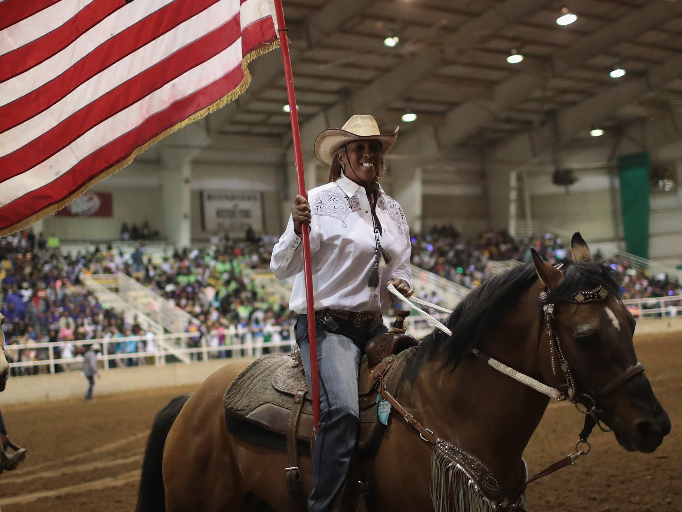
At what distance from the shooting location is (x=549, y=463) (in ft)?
25.0

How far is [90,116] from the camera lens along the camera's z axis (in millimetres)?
3743

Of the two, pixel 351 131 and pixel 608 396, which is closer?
pixel 608 396

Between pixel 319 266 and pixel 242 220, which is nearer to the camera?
pixel 319 266

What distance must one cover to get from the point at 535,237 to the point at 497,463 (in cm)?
3735

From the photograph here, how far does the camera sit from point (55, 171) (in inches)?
147

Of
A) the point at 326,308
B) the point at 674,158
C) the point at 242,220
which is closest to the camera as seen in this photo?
the point at 326,308

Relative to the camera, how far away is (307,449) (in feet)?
11.0

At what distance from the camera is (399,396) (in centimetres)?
329

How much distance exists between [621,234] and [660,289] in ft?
27.7

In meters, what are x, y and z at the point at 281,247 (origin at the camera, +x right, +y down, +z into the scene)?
(-0.25, -0.04, 3.33)

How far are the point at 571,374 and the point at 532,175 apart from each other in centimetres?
4057

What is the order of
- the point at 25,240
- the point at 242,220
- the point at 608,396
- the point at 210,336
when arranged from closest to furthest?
1. the point at 608,396
2. the point at 210,336
3. the point at 25,240
4. the point at 242,220

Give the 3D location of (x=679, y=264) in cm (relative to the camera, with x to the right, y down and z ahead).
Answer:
(1636, 38, 4002)

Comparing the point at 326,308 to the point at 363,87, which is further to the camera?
the point at 363,87

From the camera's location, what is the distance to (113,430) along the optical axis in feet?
39.2

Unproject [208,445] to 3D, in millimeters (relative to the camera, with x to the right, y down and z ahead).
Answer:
(-613, 872, 3767)

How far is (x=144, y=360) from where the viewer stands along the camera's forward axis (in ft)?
63.4

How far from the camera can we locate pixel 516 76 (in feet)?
95.8

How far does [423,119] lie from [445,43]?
27.1 feet

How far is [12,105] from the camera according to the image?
12.3 ft

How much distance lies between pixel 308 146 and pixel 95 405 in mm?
15542

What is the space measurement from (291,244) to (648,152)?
130ft
